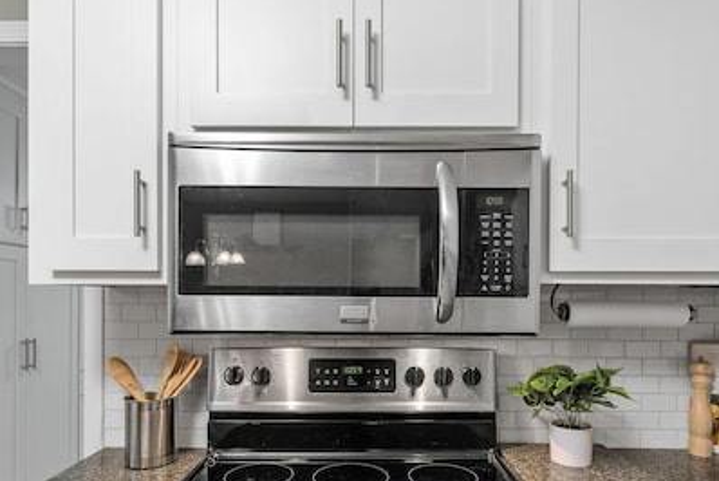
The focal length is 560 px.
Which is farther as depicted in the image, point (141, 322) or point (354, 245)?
point (141, 322)

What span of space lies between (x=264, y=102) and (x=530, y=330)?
788 millimetres

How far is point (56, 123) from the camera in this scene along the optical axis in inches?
50.7

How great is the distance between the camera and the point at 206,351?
1559mm

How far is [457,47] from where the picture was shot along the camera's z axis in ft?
4.27

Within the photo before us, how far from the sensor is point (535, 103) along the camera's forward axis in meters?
1.30

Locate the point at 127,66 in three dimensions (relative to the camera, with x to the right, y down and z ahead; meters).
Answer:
(-0.53, -0.39, 1.30)

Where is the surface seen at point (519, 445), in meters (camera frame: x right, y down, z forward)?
(0.45, 0.58, 1.53)

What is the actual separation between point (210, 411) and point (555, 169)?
104cm

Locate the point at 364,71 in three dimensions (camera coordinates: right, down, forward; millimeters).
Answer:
(10, -375, 1290)

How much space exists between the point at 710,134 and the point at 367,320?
2.89 ft

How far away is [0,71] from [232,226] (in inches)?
96.9

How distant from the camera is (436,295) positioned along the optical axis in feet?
4.04

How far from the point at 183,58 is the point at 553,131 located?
86cm

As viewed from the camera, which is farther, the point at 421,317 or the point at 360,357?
the point at 360,357

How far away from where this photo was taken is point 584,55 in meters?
1.30

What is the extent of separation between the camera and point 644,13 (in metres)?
1.30

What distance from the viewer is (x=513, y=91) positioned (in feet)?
4.24

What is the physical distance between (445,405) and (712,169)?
0.84 metres

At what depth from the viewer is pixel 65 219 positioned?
1.27 meters
